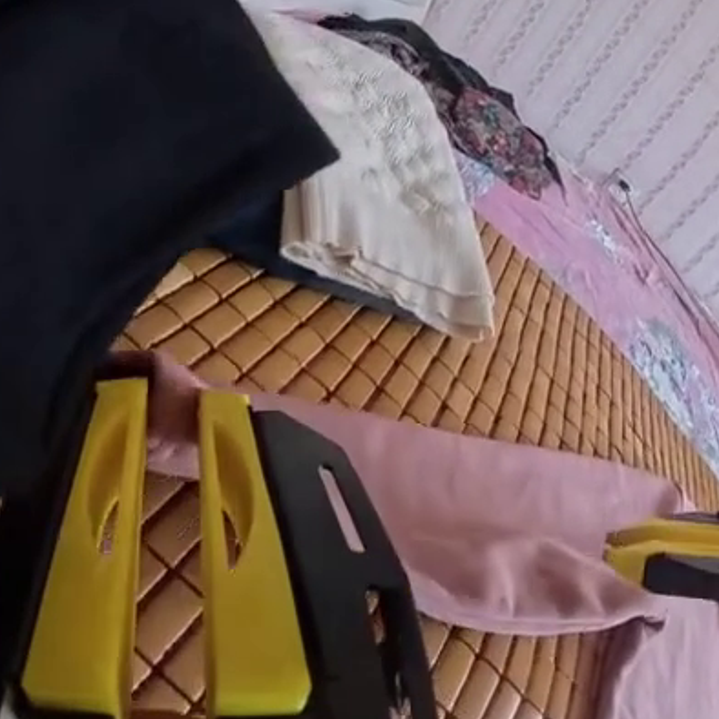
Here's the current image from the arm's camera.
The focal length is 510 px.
(1) does pixel (x=294, y=354) sit further than 30 inches away from the lens
Write 1 for yes and 0 for no.
Solution: 0
(2) Can you tell if pixel (x=557, y=241) is more than 100 inches away from the camera? Write 1 for yes and 0 for no.
Solution: 0
(3) Pixel (x=176, y=643) and pixel (x=438, y=75): which is further from the camera?
Solution: Pixel (x=438, y=75)
(4) Between pixel (x=552, y=378) and pixel (x=544, y=83), which is nearer the lens?
Solution: Pixel (x=552, y=378)
(5) Please estimate how far pixel (x=552, y=378) lies from pixel (x=544, y=83). In inches, please.
Solution: 73.5 inches
(6) Please tell me the depth of pixel (x=599, y=227) as seen from the camera. In inches, please.
Solution: 60.8 inches
